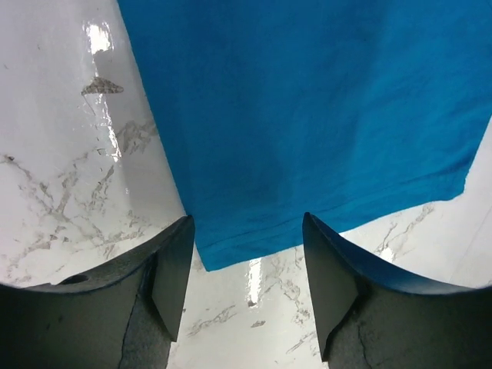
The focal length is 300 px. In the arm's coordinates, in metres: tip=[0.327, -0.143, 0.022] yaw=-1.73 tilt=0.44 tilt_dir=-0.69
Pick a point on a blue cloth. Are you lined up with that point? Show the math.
Blue cloth: at (340, 111)
Where the gripper would land: (242, 213)
Error right in the picture ≈ 0.047 m
Error up in the picture ≈ 0.051 m
Picture right, in the arm's axes = (cos(yaw), sin(yaw)) = (cos(-1.73), sin(-1.73)) = (-0.159, -0.987)
Picture up, in the arm's axes = (-sin(yaw), cos(yaw)) = (0.987, -0.159)
Move = error right × picture right + error up × picture up = 0.047 × (-0.159, -0.987) + 0.051 × (0.987, -0.159) = (0.043, -0.054) m
Goal = tip + move = (0.327, -0.143) + (0.043, -0.054) = (0.370, -0.197) m
Length of the move = √(0.043² + (-0.054)²) = 0.069 m
Lined up (within 0.02 m)? 0.069 ≥ 0.02, so no
